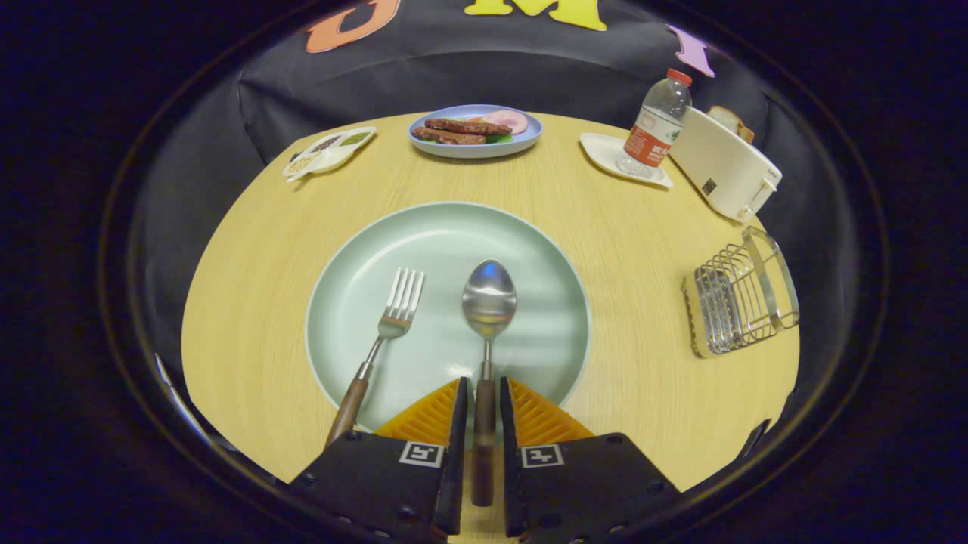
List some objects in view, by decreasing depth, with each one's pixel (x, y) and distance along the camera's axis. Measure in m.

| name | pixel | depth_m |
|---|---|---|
| pink ham slice | [515, 120] | 0.337 |
| white divided sauce dish | [603, 150] | 0.321 |
| white divided sauce dish | [336, 154] | 0.293 |
| blue oval plate | [523, 141] | 0.270 |
| metal fork | [396, 319] | 0.172 |
| light green plate | [545, 347] | 0.163 |

